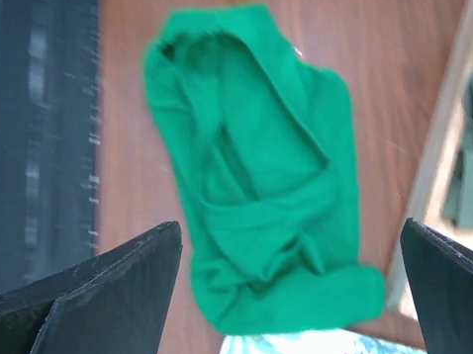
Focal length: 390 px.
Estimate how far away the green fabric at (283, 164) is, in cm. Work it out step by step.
Actual size ≈ 20.0 cm
Opposite edges: (179, 184), (355, 151)
Size in the image = sqrt((355 - 179)^2 + (184 - 151)^2) = 179 px
Depth = focal length * actual size / size in the image = 390 * 20.0 / 179 = 43.6 cm
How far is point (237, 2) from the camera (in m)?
0.470
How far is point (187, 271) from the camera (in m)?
0.415
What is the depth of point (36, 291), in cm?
8.1
